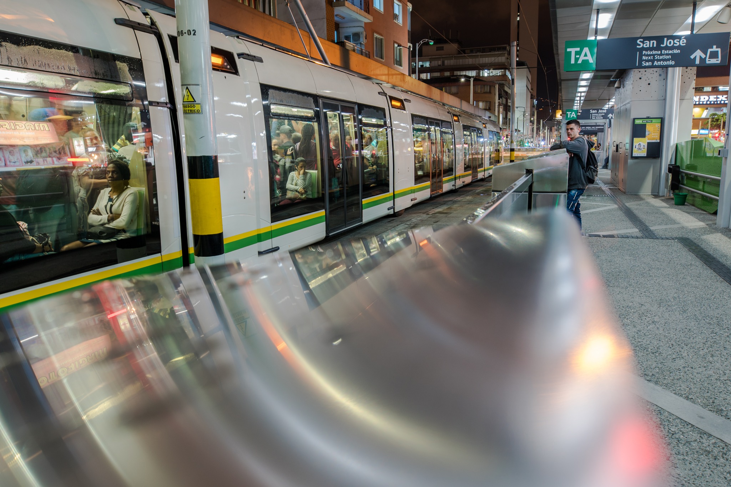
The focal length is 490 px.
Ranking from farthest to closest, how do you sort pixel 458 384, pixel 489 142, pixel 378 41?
1. pixel 378 41
2. pixel 489 142
3. pixel 458 384

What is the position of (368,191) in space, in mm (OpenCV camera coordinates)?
(65, -1119, 10562)

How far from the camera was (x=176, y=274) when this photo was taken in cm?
190

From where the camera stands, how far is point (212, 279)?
6.24 ft

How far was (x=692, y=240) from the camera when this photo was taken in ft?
26.0

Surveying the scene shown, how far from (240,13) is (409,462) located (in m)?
14.4

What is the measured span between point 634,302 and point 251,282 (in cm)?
430

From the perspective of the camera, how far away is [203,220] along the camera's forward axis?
4.79 m

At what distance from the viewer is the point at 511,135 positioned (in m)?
30.0

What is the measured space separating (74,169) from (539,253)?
379 cm

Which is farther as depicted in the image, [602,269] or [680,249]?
[680,249]

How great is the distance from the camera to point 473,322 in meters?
1.60

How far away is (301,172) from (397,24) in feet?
109

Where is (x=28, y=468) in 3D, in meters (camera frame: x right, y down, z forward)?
(-0.56, 0.37, 0.81)

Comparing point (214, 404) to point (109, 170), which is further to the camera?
point (109, 170)

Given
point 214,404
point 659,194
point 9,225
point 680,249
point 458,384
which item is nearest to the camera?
point 214,404

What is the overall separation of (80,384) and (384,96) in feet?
36.3

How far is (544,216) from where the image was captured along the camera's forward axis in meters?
5.24

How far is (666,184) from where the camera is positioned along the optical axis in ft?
47.5

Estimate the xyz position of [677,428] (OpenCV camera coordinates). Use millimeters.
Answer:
(1721, 1020, 2703)

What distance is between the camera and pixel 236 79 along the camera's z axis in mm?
6133

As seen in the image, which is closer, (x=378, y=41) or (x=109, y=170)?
(x=109, y=170)

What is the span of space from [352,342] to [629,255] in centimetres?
665
